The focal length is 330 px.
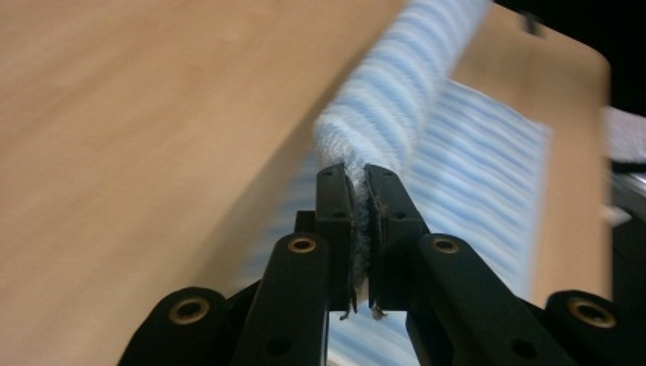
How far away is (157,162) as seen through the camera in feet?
0.716

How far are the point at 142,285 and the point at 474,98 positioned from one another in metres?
0.299

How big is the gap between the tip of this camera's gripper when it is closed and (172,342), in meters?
0.072

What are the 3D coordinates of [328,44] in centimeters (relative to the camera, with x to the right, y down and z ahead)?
(0.5, -12.8, 30.5)

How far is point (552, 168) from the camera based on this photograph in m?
0.275

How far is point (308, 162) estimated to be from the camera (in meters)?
0.238

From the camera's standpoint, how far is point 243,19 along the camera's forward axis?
0.304 m

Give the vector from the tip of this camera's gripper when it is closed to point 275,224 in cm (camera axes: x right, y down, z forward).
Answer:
(-4.0, 1.9, 9.6)

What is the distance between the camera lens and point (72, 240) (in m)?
0.185

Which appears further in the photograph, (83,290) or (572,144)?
(572,144)

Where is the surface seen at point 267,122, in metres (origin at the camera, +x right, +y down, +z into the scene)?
(-0.042, -0.046, 0.249)

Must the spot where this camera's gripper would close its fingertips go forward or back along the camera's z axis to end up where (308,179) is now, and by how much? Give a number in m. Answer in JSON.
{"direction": "forward", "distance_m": 0.117}

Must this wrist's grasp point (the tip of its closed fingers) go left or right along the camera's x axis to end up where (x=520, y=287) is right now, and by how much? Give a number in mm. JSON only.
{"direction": "right", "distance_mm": 120}

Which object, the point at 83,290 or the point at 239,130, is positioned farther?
the point at 239,130

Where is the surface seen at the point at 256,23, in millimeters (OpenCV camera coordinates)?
(-61, -147, 303)

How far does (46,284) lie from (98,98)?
0.131 m

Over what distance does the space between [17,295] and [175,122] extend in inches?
5.17

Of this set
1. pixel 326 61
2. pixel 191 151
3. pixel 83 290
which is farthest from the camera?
pixel 326 61

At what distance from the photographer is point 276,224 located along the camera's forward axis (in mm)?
210

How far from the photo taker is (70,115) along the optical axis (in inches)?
8.85

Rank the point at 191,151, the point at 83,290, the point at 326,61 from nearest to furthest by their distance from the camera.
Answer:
the point at 83,290, the point at 191,151, the point at 326,61

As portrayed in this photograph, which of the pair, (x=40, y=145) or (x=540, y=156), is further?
(x=540, y=156)

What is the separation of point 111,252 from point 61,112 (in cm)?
11.3

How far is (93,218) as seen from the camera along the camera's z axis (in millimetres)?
193

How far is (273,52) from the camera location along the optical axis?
28.7 cm

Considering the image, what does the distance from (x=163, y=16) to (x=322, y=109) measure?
16.6 centimetres

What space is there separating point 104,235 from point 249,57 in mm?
176
